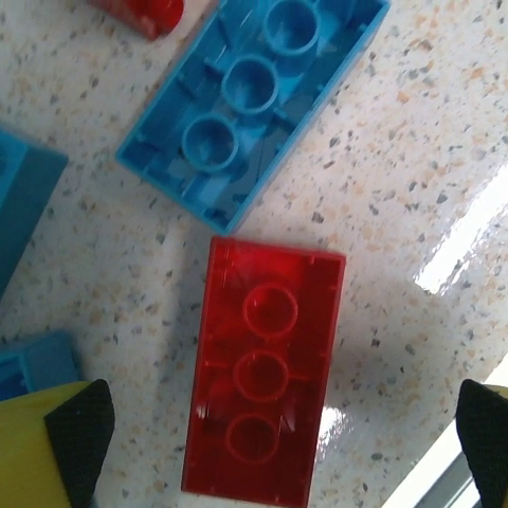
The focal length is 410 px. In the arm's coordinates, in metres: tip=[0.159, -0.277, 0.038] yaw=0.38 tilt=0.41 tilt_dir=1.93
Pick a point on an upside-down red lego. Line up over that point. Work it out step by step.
Upside-down red lego: pixel (262, 381)
Spot straight below the gripper: (284, 391)
Gap right in the picture ≈ -0.006 m
Gap up in the picture ≈ 0.002 m
Picture right, in the arm's axes = (cos(yaw), sin(yaw)) = (cos(0.38), sin(0.38)) = (0.929, 0.371)
Picture up, in the arm's axes = (-sin(yaw), cos(yaw)) = (-0.371, 0.929)
Move = gap right * picture right + gap up * picture up = -0.006 * (0.929, 0.371) + 0.002 * (-0.371, 0.929) = (-0.006, 0.000) m
Goal = tip + move = (0.159, -0.277) + (-0.006, 0.000) = (0.153, -0.277) m
Distance to move = sqrt((-0.006)^2 + 0.000^2) = 0.006 m
Lined up to begin with (within 0.02 m)? 0.006 < 0.02, so yes
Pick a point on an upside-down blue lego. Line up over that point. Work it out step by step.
Upside-down blue lego: pixel (249, 106)
Spot straight below the gripper: (284, 391)
Gap right in the picture ≈ -0.010 m
Gap up in the picture ≈ 0.072 m
Picture right, in the arm's axes = (cos(yaw), sin(yaw)) = (cos(0.38), sin(0.38)) = (0.929, 0.371)
Picture up, in the arm's axes = (-sin(yaw), cos(yaw)) = (-0.371, 0.929)
Move = gap right * picture right + gap up * picture up = -0.010 * (0.929, 0.371) + 0.072 * (-0.371, 0.929) = (-0.036, 0.063) m
Goal = tip + move = (0.159, -0.277) + (-0.036, 0.063) = (0.123, -0.214) m
Distance to move = sqrt((-0.036)^2 + 0.063^2) = 0.073 m
Lined up to begin with (within 0.02 m)? 0.073 >= 0.02, so no
